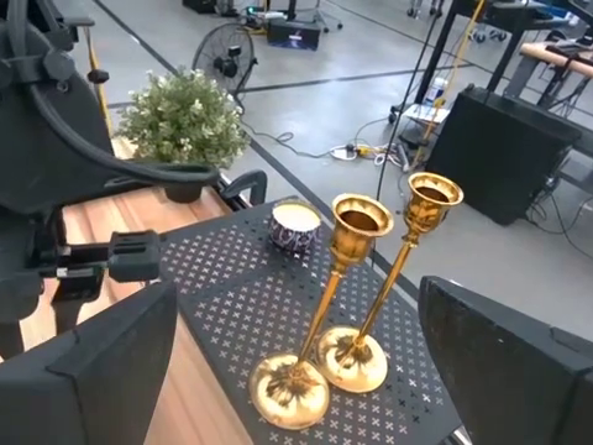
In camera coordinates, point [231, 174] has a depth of 7.7 feet.
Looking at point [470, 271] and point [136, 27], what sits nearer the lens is point [470, 271].
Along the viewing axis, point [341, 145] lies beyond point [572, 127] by 2.1 feet.
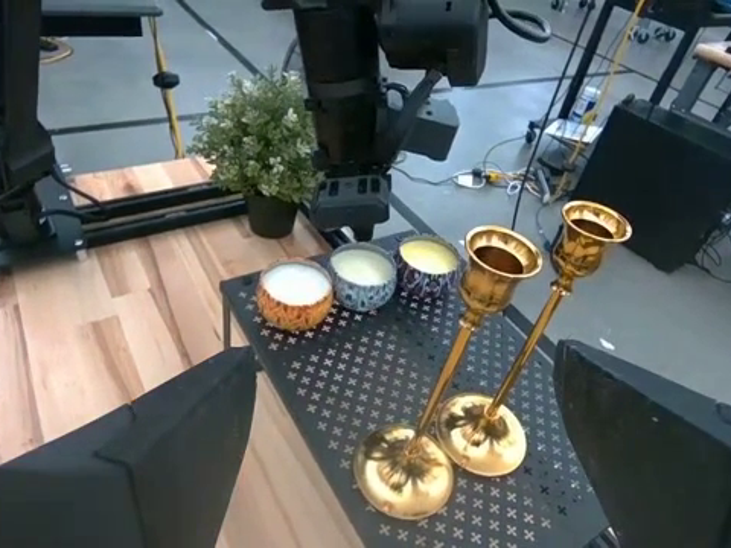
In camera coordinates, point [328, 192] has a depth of 1.2 feet.
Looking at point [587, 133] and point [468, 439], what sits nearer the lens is point [468, 439].
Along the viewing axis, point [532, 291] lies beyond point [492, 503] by 5.6 feet.
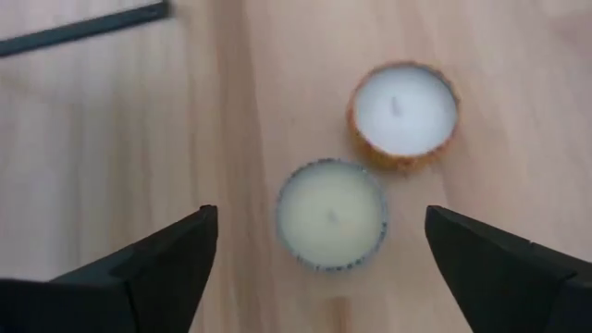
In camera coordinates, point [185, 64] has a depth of 0.8 feet.
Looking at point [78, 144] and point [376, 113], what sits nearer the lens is point [376, 113].
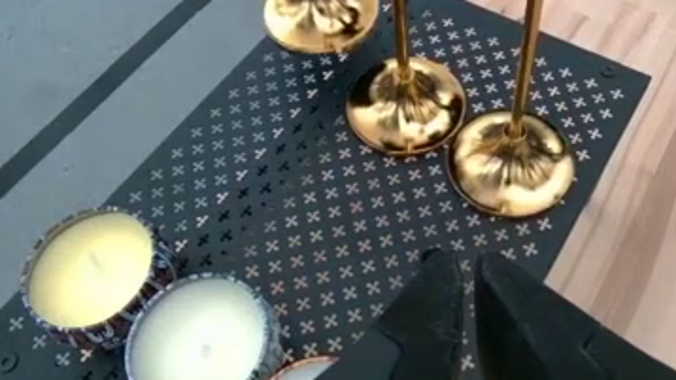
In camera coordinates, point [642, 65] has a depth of 1.7 feet.
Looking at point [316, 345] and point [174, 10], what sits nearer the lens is point [316, 345].
